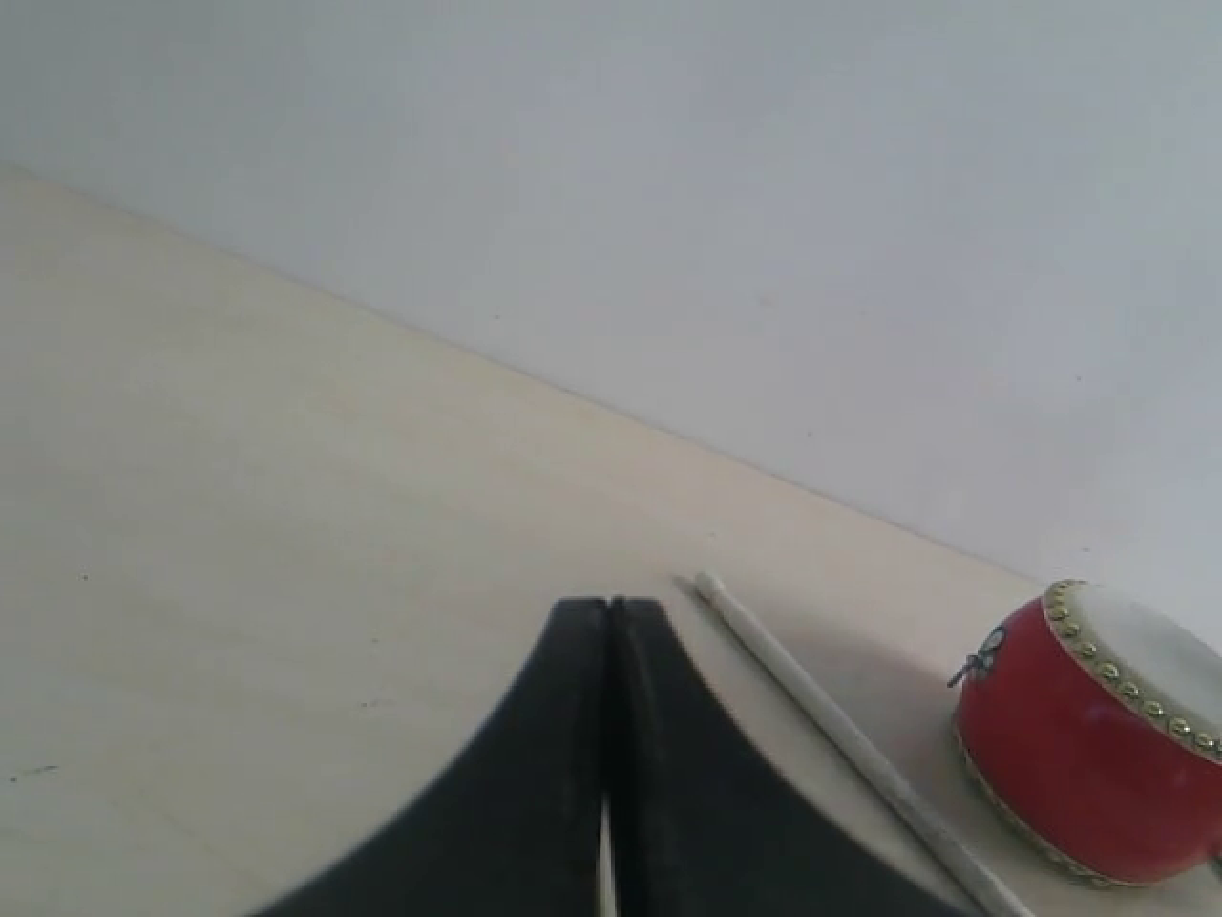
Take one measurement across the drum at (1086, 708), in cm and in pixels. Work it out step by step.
True size ≈ 14.2 cm
Opposite edges: (1086, 583), (1086, 877)
Size in the image = 877 − 583 = 294 px
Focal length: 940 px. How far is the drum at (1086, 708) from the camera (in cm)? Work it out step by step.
Depth = focal length × true size / size in the image = 940 × 14.2 / 294 = 45.4 cm
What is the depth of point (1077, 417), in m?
0.700
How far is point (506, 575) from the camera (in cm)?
48.0
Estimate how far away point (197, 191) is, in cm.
64.9
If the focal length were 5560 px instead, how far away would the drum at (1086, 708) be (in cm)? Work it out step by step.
Depth = focal length × true size / size in the image = 5560 × 14.2 / 294 = 268.5 cm
